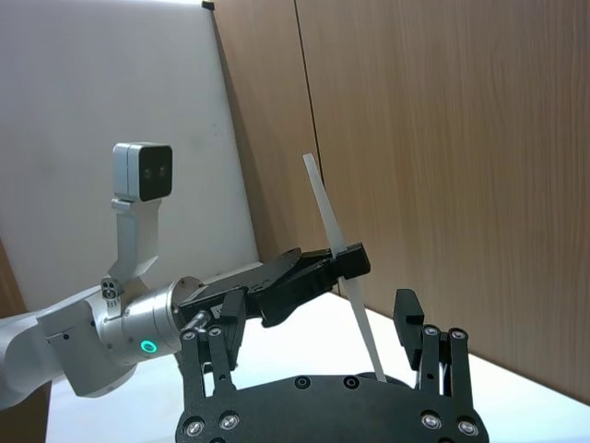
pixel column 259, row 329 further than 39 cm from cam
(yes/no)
yes

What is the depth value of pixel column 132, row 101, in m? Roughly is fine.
0.84 m

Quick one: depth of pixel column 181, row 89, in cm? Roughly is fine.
89 cm

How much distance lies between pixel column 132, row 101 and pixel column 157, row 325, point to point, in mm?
722 mm

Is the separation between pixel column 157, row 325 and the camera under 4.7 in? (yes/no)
no

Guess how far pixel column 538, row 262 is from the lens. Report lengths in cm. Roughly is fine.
38 cm

